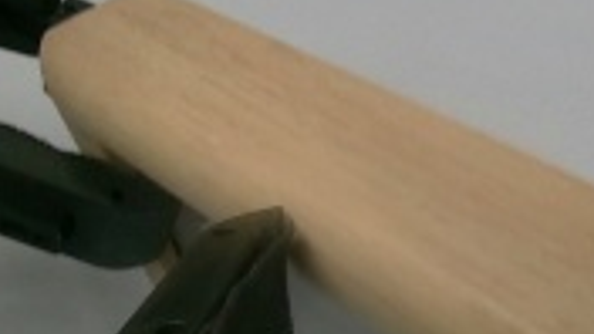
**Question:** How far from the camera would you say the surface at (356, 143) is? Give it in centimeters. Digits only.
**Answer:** 10.0

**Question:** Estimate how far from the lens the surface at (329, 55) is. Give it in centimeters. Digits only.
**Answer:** 34.2

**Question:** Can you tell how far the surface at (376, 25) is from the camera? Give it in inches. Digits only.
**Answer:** 13.9

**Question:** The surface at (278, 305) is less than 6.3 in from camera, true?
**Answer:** Yes

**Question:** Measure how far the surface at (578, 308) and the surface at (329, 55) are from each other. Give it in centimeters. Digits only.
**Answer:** 27.5

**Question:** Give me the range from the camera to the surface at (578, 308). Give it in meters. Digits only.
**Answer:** 0.075

